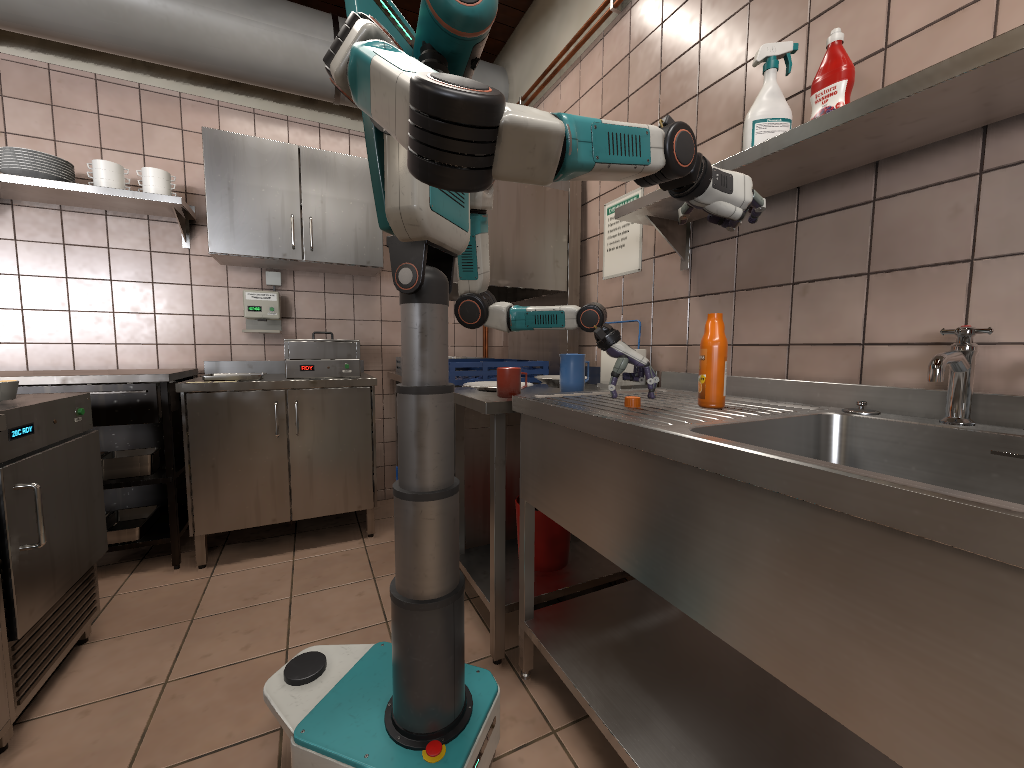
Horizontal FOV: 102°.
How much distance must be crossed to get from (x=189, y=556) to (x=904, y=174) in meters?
3.015

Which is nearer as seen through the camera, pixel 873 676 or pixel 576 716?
pixel 873 676

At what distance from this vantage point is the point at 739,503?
1.974 feet

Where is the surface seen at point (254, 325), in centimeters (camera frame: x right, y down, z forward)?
(-149.5, -34.0, 241.1)

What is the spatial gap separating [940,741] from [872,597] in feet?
0.431

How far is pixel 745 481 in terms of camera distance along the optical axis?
1.922 feet

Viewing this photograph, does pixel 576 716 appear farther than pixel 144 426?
No

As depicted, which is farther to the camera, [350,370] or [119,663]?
[350,370]

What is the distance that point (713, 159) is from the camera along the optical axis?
1313mm

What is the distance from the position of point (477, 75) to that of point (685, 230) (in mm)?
1891

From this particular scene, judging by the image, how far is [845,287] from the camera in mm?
1004

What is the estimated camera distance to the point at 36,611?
1107 millimetres

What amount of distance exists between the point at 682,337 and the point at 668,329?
0.233ft

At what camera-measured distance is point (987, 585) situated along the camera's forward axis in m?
0.382

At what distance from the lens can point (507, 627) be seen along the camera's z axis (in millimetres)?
1551

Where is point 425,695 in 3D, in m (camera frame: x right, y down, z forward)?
(-0.179, 0.644, 0.859)

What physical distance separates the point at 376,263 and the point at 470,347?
90.9 cm

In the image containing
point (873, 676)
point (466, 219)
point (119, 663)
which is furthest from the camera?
point (119, 663)

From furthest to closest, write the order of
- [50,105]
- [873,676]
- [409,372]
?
[50,105]
[409,372]
[873,676]

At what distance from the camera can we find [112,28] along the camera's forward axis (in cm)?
184.7

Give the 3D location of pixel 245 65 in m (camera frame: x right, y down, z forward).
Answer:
(-1.337, -1.598, 2.084)

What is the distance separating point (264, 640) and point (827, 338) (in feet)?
6.589

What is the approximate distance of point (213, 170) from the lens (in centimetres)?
202.6
